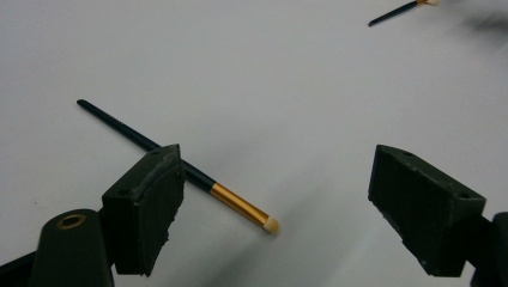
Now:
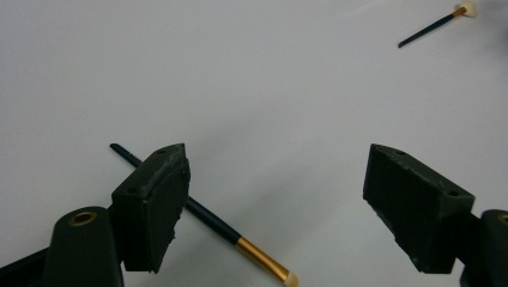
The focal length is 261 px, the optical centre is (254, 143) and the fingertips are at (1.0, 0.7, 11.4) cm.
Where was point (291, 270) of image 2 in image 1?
[272, 216]
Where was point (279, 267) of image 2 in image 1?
[258, 211]
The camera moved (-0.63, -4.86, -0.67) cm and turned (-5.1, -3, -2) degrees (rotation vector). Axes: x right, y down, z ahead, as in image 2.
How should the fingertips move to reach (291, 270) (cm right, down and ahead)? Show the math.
Match in image 1: (272, 216)
Lens distortion: small
Without the rotation = (272, 216) rotated by (5.1, 3, 2) degrees = (283, 193)
Parallax in y = 193 - 270 = -77 px
Pixels from centre = 193 - 143 = 50 px
Depth = (focal length * move down - pixels from centre * move ahead) / parallax = (261 * (-4.86) - 50 * (-0.67)) / (-77) = (-1268.46 - (-33.5)) / (-77) = -1234.96 / (-77) = 16.0 cm
Right of the camera = (x - centre x) * depth / focal length = (291 - 254) * 16.0 / 261 = 2.3 cm
Down from the camera = (y - centre y) * depth / focal length = (270 - 143) * 16.0 / 261 = 7.8 cm
From the fingertips = (right, down, depth) - fingertips = (2.3, 7.8, 16.0) - (1.0, 0.7, 11.4) = (1.3, 7.1, 4.6) cm
If I closed now, would that point be between the fingertips? no
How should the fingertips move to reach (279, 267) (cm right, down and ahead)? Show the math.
Match in image 1: (258, 211)
Lens distortion: small
Without the rotation = (258, 211) rotated by (5.1, 3, 2) degrees = (270, 187)
Parallax in y = 187 - 267 = -80 px
Pixels from centre = 187 - 143 = 44 px
Depth = (focal length * move down - pixels from centre * move ahead) / parallax = (261 * (-4.86) - 44 * (-0.67)) / (-80) = (-1268.46 - (-29.48)) / (-80) = -1238.98 / (-80) = 15.5 cm
Right of the camera = (x - centre x) * depth / focal length = (279 - 254) * 15.5 / 261 = 1.5 cm
Down from the camera = (y - centre y) * depth / focal length = (267 - 143) * 15.5 / 261 = 7.4 cm
From the fingertips = (right, down, depth) - fingertips = (1.5, 7.4, 15.5) - (1.0, 0.7, 11.4) = (0.5, 6.7, 4.1) cm
If I closed now, would that point be between the fingertips? no
